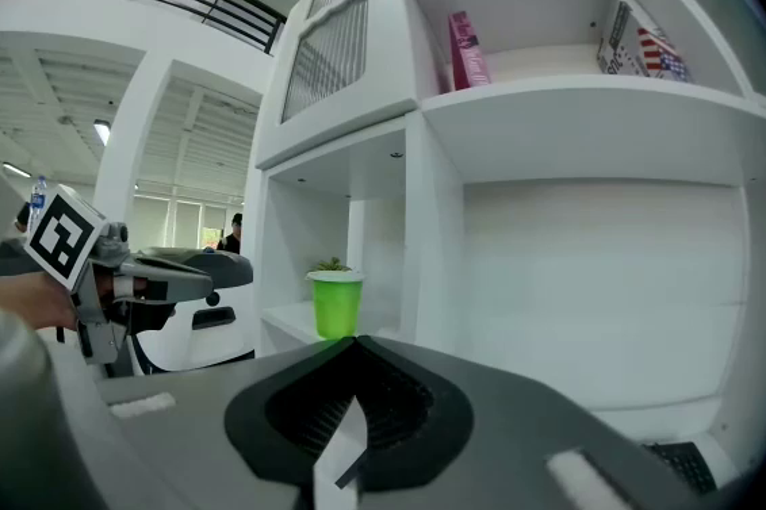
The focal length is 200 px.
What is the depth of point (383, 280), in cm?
51.0
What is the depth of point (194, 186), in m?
3.757
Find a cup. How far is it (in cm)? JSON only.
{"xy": [334, 305], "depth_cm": 23.1}
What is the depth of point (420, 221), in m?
0.165
